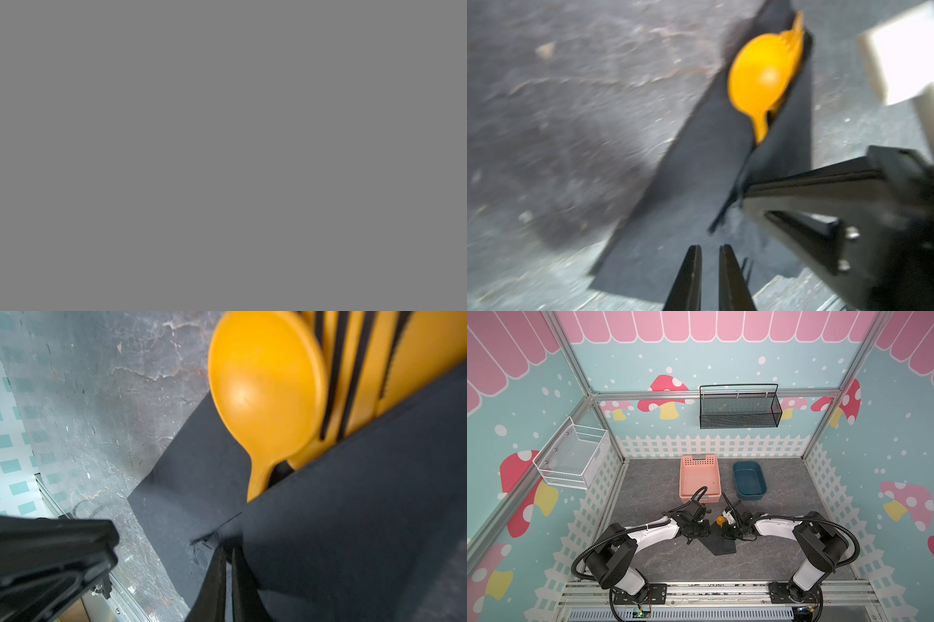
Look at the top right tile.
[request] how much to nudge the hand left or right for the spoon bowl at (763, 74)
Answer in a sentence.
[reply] Measured sideways from the fingers, the position of the spoon bowl at (763, 74) is 3 cm right.
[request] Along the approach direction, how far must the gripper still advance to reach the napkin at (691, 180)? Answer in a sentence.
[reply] Moving straight along its axis, the tool tip reaches the level of the napkin at (691, 180) after 4 cm.
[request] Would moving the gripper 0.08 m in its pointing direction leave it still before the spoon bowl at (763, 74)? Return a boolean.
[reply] False
